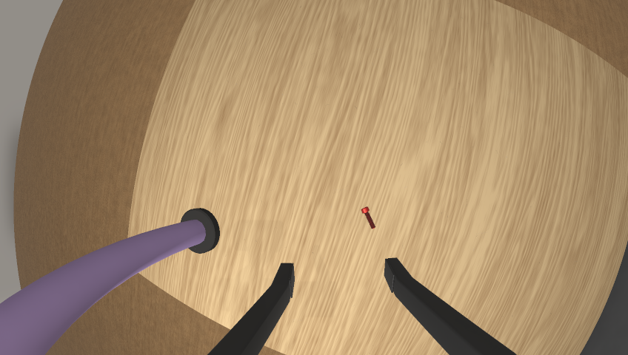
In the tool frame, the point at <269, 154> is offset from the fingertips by 9.7 cm to the left, 3.0 cm up and 34.1 cm forward.
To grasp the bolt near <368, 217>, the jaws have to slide right.
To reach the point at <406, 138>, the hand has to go right.
